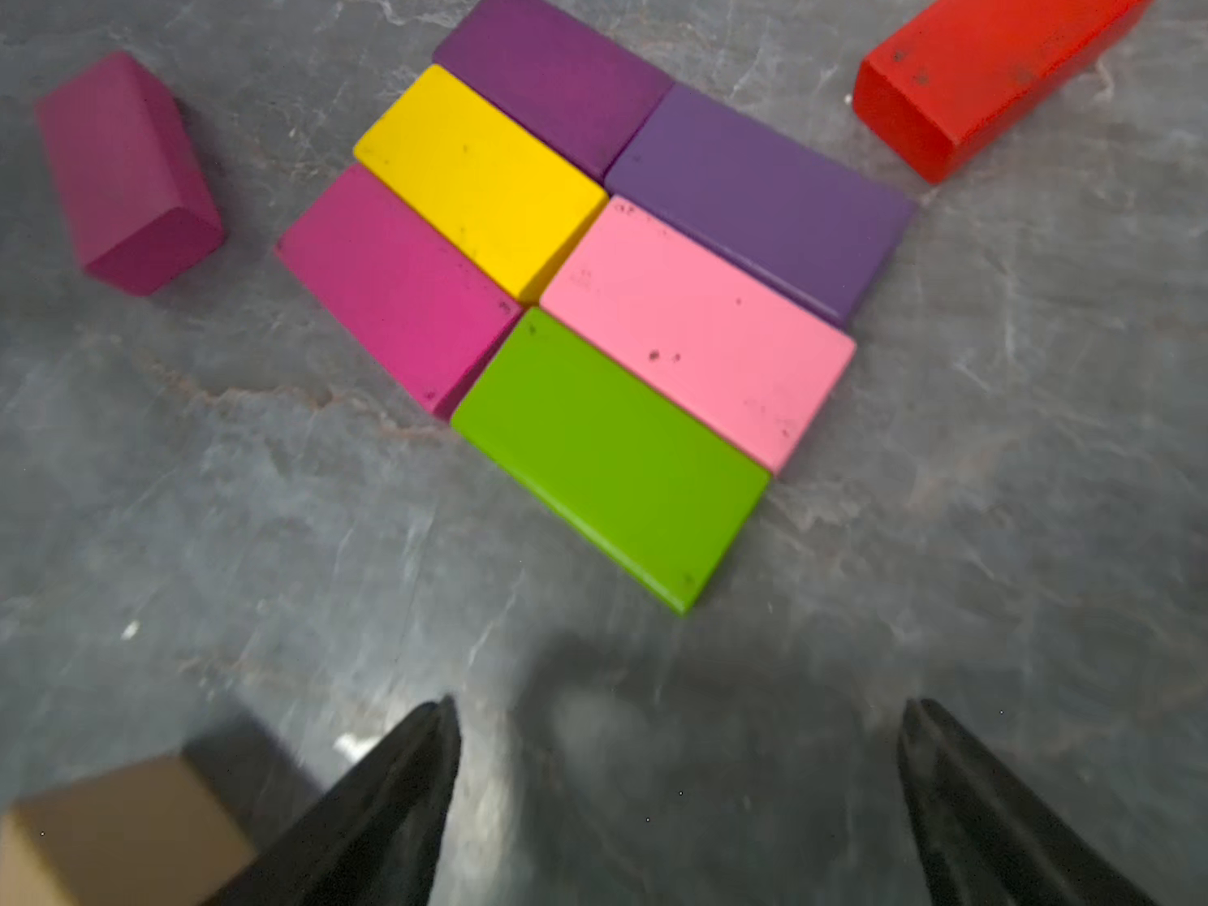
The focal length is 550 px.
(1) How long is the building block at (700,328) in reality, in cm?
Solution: Approximately 6.0cm.
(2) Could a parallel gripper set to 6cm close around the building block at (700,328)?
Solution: Yes
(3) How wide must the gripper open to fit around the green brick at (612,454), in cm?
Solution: Probably around 2.9cm.
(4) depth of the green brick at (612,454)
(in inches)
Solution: That's 4.2in.
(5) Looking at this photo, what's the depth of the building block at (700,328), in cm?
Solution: 11.0cm or so.
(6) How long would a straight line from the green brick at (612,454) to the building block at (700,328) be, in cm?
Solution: They're about 2.9cm apart.
